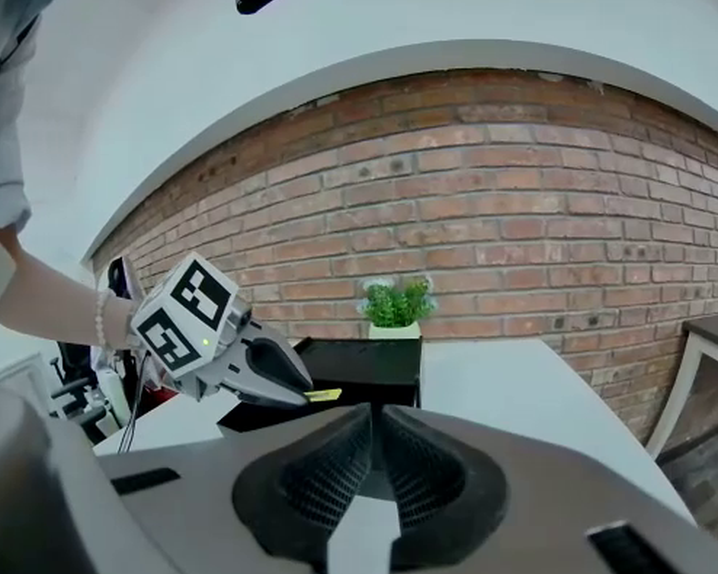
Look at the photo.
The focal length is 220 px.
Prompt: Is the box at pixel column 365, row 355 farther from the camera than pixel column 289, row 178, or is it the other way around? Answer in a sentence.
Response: Pixel column 289, row 178, it's more distant.

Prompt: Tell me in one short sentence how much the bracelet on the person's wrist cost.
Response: I can't tell the bracelet's price from the photo.

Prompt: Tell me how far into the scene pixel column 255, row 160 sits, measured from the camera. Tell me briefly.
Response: Somewhere near 631 millimeters.

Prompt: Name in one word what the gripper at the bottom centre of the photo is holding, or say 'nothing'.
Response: Nothing

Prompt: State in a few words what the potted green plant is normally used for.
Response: Decorating a room

